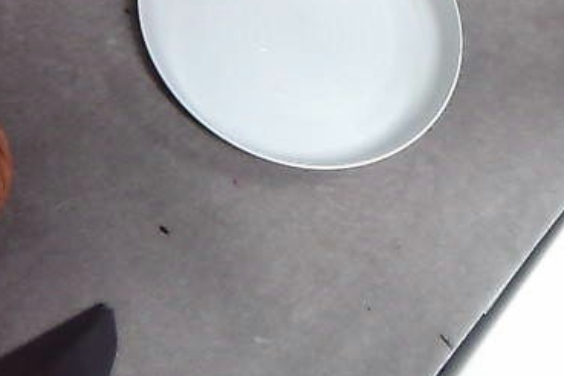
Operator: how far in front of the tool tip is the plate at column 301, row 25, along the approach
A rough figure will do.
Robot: 30 cm
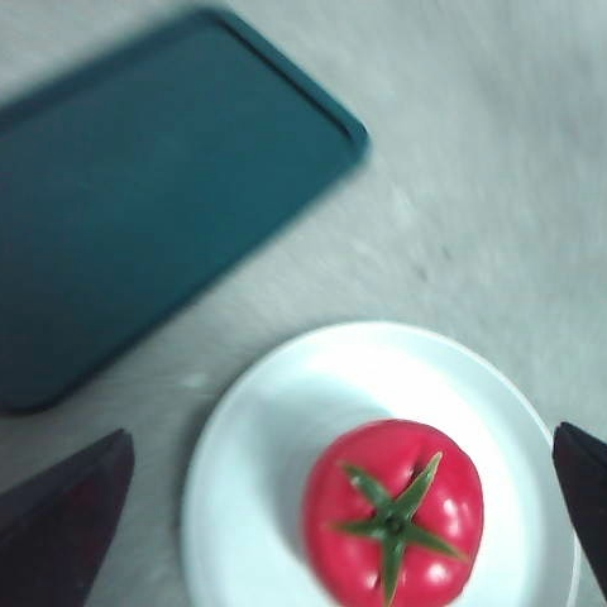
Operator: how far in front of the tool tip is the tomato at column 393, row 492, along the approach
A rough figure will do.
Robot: 8 cm
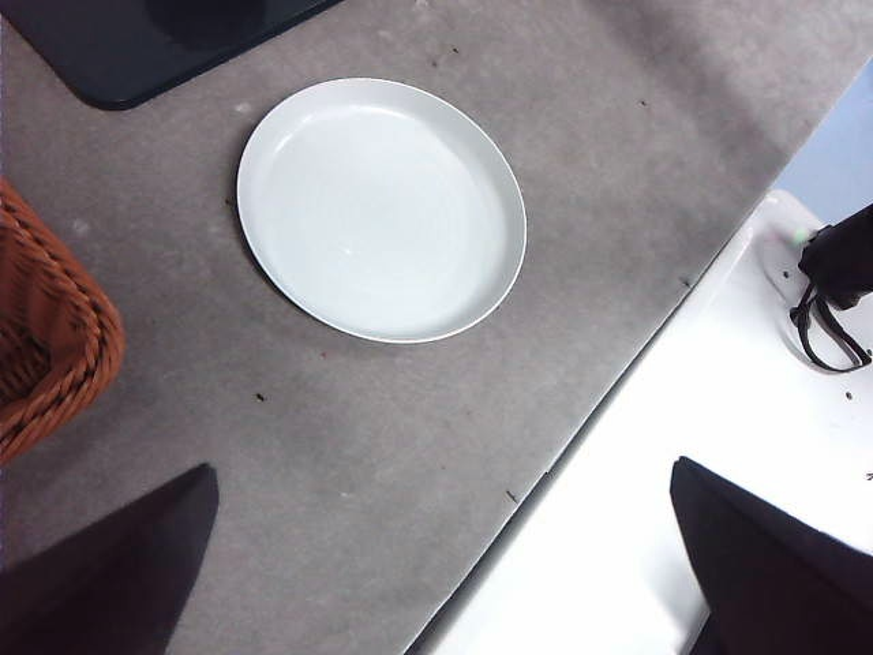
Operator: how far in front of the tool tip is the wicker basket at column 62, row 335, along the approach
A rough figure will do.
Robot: 17 cm
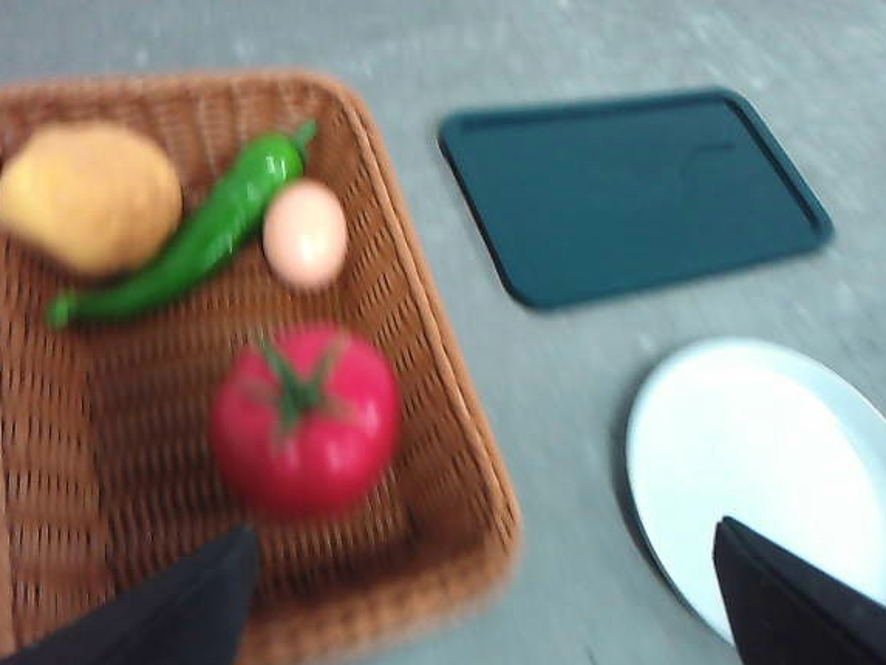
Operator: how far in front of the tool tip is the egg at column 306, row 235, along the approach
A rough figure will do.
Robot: 26 cm
